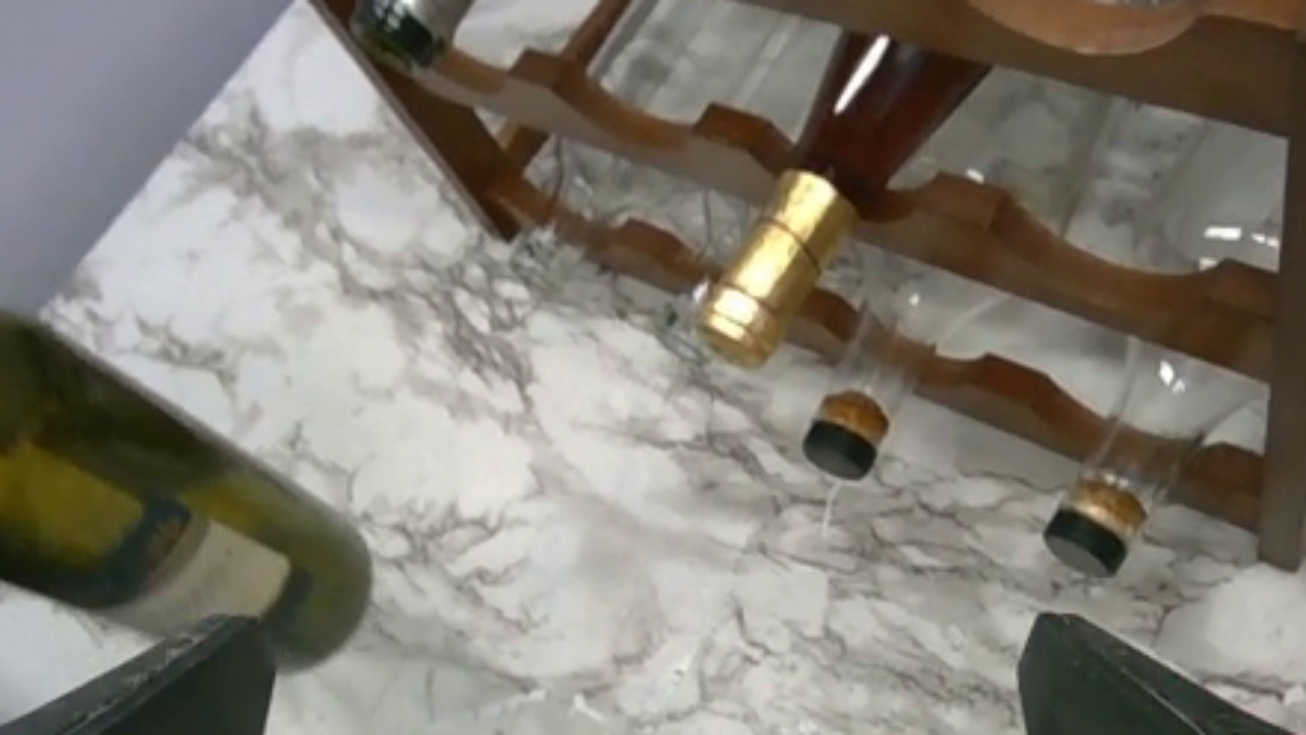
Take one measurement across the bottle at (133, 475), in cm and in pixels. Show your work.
True size ~ 6.8 cm
Opposite edges: (86, 610), (161, 398)
Apparent size = sqrt((161 - 86)**2 + (610 - 398)**2) = 225 px
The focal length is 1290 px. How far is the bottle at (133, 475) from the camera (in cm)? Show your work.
Depth = focal length * true size / apparent size = 1290 * 6.8 / 225 = 39.0 cm
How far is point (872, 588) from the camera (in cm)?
52.4
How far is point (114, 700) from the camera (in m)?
0.11
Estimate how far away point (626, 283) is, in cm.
64.2
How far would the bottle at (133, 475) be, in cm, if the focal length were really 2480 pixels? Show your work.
Depth = focal length * true size / apparent size = 2480 * 6.8 / 225 = 75.0 cm
